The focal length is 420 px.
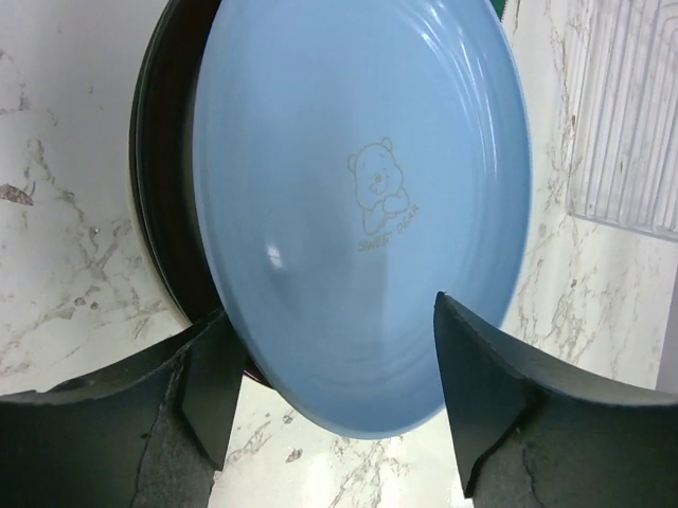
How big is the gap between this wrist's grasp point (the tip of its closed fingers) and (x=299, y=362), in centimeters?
2.5

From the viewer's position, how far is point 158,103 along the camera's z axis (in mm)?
124

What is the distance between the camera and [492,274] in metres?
0.231

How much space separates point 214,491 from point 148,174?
17.2cm

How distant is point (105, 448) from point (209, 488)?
55 mm

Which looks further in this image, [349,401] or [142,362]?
[349,401]

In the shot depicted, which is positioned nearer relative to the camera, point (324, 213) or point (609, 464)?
point (609, 464)

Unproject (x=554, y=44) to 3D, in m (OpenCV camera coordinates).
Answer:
(0.176, -0.178, 0.346)

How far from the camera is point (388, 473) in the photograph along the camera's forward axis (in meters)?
0.294

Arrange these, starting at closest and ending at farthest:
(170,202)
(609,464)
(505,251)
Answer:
(609,464) < (170,202) < (505,251)

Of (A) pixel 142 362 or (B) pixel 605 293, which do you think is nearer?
(A) pixel 142 362

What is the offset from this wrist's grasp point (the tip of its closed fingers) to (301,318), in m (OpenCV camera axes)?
(-0.015, 0.005, 0.008)

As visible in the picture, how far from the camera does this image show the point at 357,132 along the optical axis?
6.61 inches

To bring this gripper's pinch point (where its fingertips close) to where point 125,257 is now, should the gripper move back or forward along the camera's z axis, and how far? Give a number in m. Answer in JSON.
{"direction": "forward", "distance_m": 0.024}

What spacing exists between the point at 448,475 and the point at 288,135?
31.6cm

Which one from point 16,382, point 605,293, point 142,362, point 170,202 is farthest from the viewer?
point 605,293

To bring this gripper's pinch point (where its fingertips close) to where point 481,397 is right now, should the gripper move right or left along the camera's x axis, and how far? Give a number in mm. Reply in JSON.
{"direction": "right", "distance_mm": 34}

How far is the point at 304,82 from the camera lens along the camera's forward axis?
5.76 inches

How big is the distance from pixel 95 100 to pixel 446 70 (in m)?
0.152

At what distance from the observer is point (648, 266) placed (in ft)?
1.849

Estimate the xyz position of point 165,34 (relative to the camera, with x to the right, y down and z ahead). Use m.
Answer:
(-0.054, -0.067, 0.124)

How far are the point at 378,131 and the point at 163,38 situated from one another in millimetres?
87

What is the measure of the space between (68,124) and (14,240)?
0.047 meters

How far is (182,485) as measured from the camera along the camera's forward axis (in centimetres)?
9.0

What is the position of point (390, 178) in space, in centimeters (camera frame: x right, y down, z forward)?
(2.0, -3.4, 18.4)

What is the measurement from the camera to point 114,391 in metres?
0.069

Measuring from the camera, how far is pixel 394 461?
29.7 cm
